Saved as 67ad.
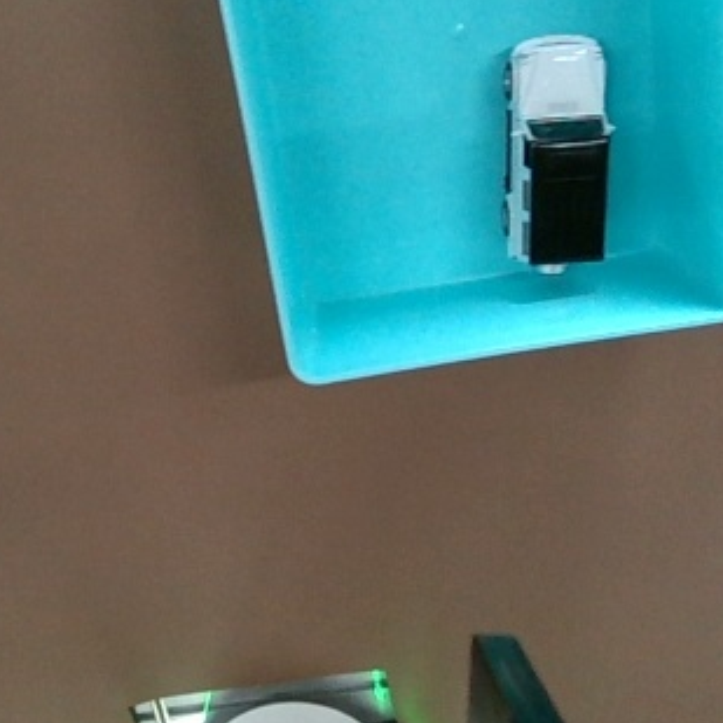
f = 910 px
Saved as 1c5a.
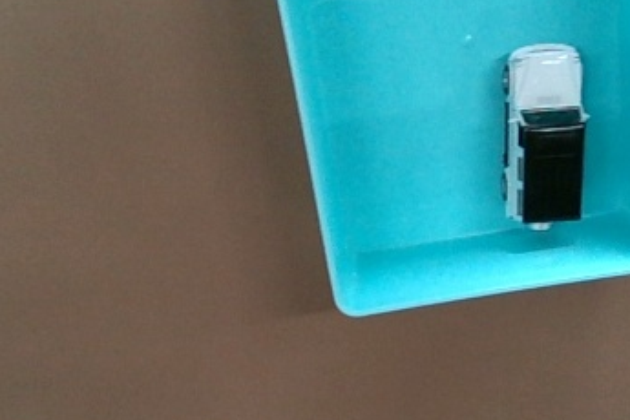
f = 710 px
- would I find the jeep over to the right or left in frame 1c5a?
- right
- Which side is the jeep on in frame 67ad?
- right
